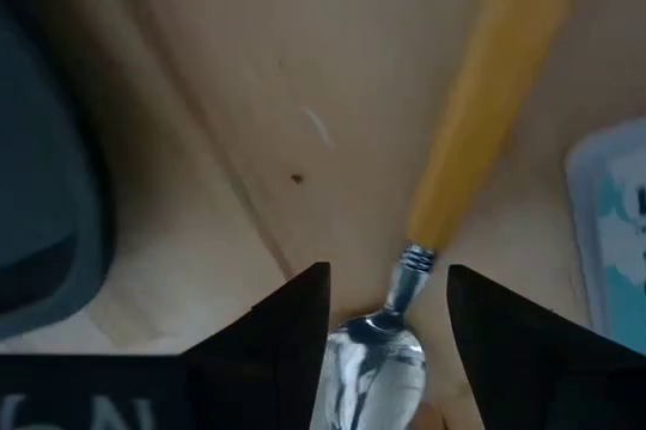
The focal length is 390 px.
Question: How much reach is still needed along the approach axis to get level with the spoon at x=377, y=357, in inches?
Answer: 0.8 in

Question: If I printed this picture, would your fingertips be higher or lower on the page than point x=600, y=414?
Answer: higher

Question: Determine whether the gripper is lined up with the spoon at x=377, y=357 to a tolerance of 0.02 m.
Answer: no

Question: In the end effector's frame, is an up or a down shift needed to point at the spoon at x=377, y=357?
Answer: down

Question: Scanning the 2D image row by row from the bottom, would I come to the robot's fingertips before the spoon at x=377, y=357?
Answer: no

